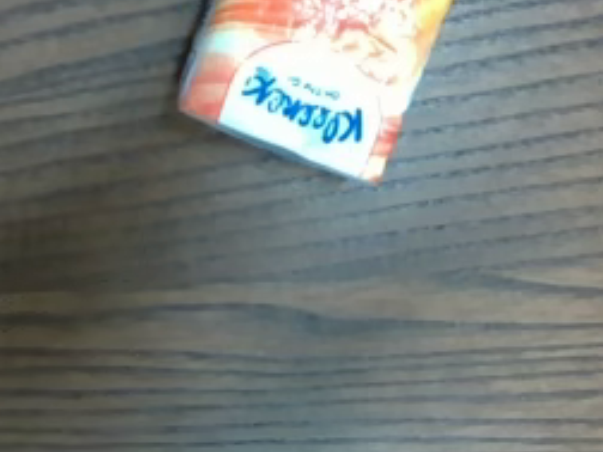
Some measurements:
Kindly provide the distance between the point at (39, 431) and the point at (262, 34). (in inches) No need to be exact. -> 5 in
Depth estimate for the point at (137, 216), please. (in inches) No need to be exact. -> 8 in
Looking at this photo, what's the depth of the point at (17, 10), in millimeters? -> 206 mm
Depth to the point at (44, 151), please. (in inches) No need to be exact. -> 8 in
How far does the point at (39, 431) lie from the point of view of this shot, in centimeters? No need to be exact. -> 22 cm
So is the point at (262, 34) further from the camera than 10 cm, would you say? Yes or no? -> yes
